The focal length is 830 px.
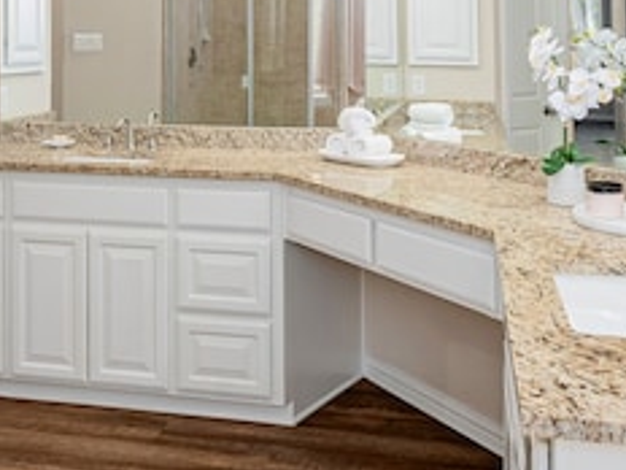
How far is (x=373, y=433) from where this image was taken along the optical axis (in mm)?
2960

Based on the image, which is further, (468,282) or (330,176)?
(330,176)

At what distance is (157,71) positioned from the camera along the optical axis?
347 centimetres

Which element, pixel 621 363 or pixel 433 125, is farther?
pixel 433 125

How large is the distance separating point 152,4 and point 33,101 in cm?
71

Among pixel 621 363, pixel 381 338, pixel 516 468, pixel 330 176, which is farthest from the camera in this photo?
pixel 381 338

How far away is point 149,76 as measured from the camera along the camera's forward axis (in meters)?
3.48

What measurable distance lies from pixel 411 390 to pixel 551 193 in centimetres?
109

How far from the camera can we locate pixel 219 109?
3436mm

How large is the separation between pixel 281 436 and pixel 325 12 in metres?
1.58

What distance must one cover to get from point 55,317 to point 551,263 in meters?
2.04

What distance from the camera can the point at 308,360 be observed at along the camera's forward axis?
10.2 ft

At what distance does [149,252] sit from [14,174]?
0.61m

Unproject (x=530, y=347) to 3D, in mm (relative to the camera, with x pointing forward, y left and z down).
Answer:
(1309, -336, 166)

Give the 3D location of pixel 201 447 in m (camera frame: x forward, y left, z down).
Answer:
(2.89, 0.37, 0.68)

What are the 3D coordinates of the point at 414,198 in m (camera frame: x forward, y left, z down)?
(2.44, -0.30, -0.12)

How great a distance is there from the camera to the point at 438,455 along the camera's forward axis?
2782 mm

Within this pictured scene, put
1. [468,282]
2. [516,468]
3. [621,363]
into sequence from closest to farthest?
[621,363], [516,468], [468,282]

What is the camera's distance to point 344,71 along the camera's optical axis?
323 centimetres

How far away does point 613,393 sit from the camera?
1129mm

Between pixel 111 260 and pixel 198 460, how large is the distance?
0.78 m

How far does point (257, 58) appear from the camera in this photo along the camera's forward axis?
3325 millimetres

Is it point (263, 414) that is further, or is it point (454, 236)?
point (263, 414)
